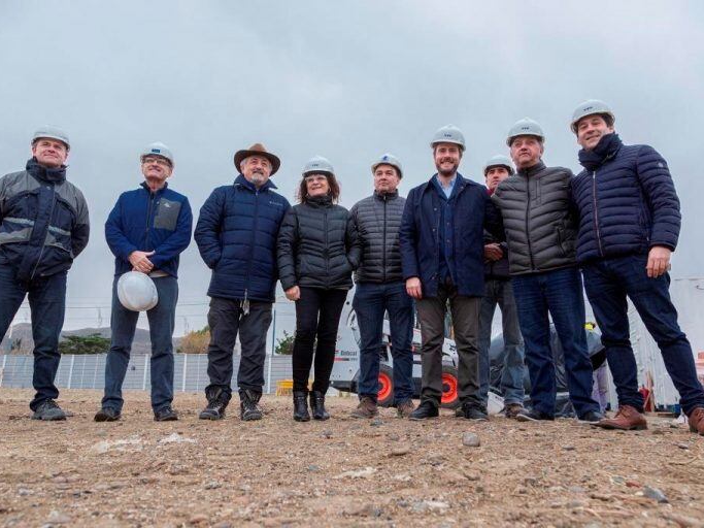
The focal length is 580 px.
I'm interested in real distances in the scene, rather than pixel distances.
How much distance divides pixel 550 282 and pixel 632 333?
8.06 metres

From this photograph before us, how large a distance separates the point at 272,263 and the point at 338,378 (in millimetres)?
5321

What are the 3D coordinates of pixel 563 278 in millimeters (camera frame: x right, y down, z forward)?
(1545, 109, 4265)

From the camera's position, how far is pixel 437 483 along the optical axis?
2.17 metres

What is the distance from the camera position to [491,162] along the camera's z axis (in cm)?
615

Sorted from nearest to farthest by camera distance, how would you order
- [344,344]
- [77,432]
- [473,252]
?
[77,432] → [473,252] → [344,344]

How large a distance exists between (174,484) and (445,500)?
40.3 inches

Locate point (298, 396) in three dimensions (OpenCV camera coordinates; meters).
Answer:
(-0.42, 1.04, 4.56)

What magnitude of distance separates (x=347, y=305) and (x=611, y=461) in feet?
23.8

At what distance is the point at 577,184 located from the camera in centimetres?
422

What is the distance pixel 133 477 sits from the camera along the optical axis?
2304 millimetres

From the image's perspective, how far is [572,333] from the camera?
13.9 feet

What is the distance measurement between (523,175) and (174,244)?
9.39 ft

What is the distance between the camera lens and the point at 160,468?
245cm

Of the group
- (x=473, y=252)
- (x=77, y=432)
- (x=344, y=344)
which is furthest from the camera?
(x=344, y=344)

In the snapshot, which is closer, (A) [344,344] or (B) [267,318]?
(B) [267,318]

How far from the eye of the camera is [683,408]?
11.9ft

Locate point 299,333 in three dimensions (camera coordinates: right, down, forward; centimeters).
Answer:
(-42, 55, 458)

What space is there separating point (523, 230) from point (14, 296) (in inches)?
159

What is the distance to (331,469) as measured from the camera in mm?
2450

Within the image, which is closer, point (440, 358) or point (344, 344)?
point (440, 358)

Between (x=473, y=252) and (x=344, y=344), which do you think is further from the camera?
(x=344, y=344)

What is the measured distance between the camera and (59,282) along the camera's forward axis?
15.7 feet
